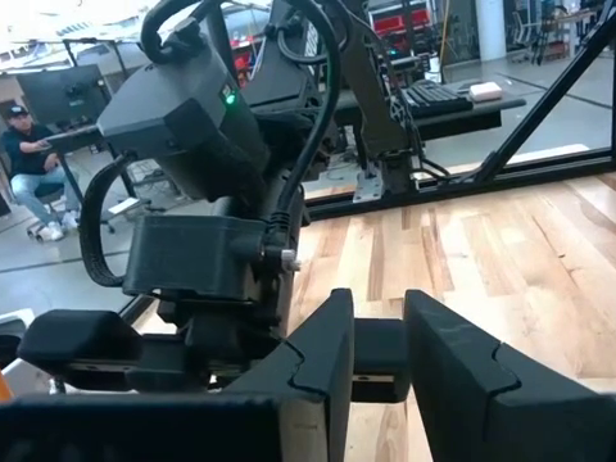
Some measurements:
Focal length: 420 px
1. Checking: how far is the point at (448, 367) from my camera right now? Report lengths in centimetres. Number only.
7
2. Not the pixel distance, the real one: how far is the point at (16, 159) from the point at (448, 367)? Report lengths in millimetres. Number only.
4099
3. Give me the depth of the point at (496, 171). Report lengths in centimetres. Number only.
66
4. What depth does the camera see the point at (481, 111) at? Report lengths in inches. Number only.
39
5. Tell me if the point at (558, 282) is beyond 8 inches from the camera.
Yes.
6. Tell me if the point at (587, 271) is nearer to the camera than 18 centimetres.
No.
